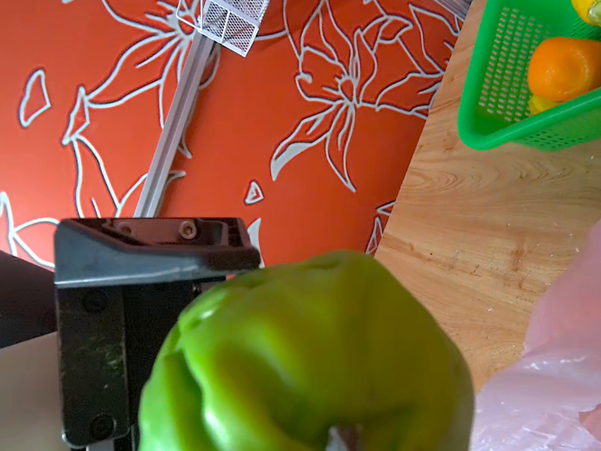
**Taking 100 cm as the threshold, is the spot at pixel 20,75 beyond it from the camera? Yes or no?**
no

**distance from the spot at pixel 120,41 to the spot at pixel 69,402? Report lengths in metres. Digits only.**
0.647

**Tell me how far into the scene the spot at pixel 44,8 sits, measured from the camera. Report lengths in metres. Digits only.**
0.605

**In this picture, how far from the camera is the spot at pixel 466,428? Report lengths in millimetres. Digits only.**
67

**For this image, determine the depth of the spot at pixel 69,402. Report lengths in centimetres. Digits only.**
12.1

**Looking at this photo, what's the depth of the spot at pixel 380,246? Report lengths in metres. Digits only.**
0.718

